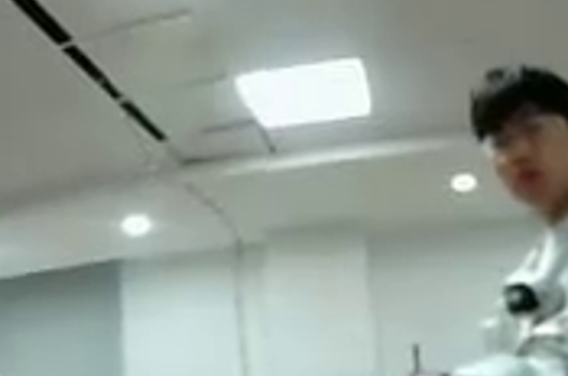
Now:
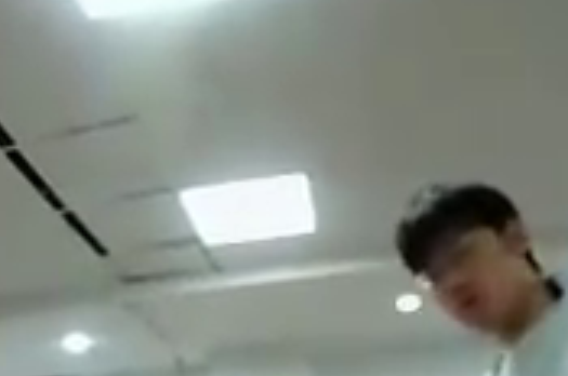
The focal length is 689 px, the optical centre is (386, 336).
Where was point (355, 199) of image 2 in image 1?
[410, 82]
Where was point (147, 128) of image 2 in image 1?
[202, 19]
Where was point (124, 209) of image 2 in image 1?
[182, 95]
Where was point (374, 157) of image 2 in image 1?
[429, 42]
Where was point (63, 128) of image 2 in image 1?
[118, 22]
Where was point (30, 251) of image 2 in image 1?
[89, 139]
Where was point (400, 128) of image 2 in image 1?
[453, 15]
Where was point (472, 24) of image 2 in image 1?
out of view
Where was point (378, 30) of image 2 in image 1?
out of view
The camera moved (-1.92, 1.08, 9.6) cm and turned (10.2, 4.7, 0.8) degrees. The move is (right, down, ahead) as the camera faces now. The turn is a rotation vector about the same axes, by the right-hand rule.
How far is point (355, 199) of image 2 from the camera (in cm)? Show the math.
Match in image 1: (410, 82)
Lens distortion: too large to triangulate
Depth by eye ~ 327.7 cm
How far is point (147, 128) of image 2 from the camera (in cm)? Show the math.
Match in image 1: (202, 19)
Lens distortion: too large to triangulate
Depth by eye ~ 243.5 cm
